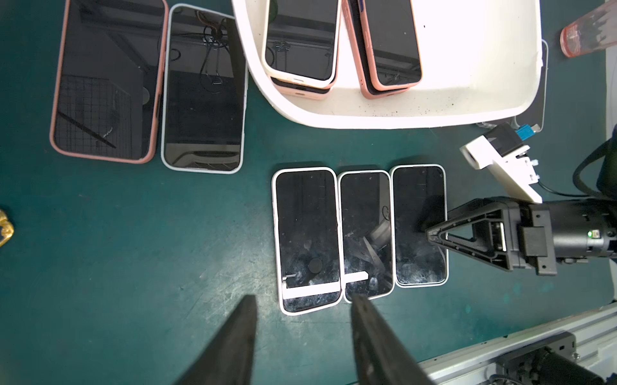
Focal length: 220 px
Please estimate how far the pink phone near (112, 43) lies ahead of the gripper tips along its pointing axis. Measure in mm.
About 166 mm.
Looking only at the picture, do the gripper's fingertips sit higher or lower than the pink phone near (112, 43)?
The gripper's fingertips are lower in the picture.
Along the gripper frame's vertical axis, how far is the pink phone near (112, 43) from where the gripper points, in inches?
Go 4.2 in up.
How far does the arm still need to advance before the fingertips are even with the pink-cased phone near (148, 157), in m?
Something like 0.130 m.
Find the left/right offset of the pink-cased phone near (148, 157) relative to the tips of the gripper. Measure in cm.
It comes to 14.6 cm to the left.
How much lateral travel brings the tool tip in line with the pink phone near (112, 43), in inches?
Approximately 6.8 in to the left.
